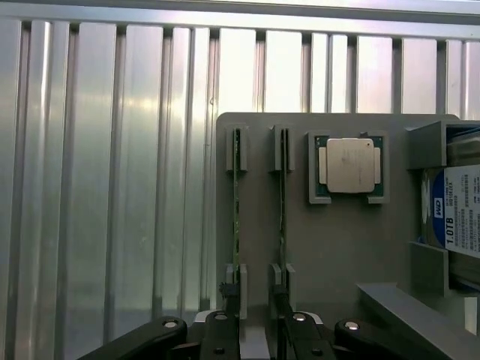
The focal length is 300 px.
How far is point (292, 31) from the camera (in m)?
0.254
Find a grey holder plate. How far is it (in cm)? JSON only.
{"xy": [337, 247], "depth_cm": 24.2}
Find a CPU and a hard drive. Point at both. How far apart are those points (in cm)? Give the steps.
CPU: at (349, 167), depth ≈ 23.0 cm
Hard drive: at (454, 217), depth ≈ 20.3 cm
Offset in the image plane ≈ 7.3 cm
Depth offset = 23.0 - 20.3 = 2.7 cm
Total distance = √(offset in the image plane² + depth offset²) = √(7.3² + 2.7²) = 7.8 cm
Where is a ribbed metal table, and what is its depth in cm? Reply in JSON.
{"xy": [113, 188], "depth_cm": 24.6}
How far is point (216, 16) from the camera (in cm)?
25.2
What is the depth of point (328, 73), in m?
0.255
